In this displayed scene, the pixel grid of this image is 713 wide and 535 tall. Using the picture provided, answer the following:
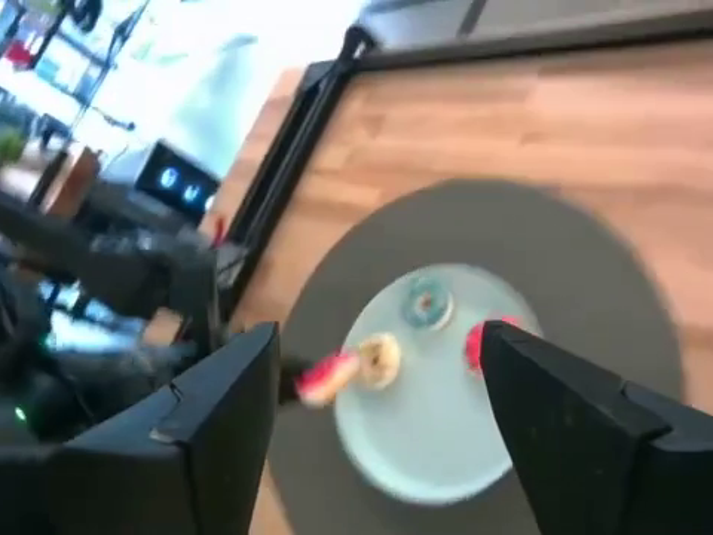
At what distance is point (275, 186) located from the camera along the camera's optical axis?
0.636 meters

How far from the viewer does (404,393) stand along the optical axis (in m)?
0.417

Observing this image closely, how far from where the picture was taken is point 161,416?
0.209 ft

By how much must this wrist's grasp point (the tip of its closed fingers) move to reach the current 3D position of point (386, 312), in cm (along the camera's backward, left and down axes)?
(-33.7, -2.0, 2.4)

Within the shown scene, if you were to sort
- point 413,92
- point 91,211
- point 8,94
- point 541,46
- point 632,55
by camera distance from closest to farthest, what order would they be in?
point 632,55 → point 541,46 → point 413,92 → point 91,211 → point 8,94

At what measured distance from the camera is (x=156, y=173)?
197.3 cm

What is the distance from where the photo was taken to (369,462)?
0.410 metres

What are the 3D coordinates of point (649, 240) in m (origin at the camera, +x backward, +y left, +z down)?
(-0.350, -0.211, -0.020)

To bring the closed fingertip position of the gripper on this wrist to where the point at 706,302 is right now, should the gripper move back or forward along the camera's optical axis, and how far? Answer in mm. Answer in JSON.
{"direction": "forward", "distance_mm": 204}

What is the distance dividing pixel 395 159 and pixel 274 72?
7.360 feet

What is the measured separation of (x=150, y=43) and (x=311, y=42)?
80.94 inches

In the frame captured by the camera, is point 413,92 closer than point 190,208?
Yes

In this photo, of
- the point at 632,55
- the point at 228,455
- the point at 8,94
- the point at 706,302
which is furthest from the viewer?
the point at 8,94

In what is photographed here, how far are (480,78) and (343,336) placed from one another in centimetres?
30.9

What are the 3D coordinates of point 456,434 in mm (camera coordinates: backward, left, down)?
(-376, -77, 130)

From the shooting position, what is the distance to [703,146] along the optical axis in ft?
1.160

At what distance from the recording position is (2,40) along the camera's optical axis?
3178 mm

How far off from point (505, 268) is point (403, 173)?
0.571 ft

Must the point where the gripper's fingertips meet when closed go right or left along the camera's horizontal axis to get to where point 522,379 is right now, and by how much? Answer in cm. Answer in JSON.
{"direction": "right", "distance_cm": 2.3}

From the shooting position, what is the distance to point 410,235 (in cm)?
48.6

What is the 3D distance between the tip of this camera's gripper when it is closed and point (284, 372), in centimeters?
25.6

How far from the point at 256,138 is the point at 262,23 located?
2560 mm

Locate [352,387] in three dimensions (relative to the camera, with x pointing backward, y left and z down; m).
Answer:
(-0.442, 0.004, 0.109)

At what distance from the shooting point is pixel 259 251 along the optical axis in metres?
0.621

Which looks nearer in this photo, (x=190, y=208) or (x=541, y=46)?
(x=541, y=46)

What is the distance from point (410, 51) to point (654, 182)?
0.336m

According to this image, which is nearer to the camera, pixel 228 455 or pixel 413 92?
pixel 228 455
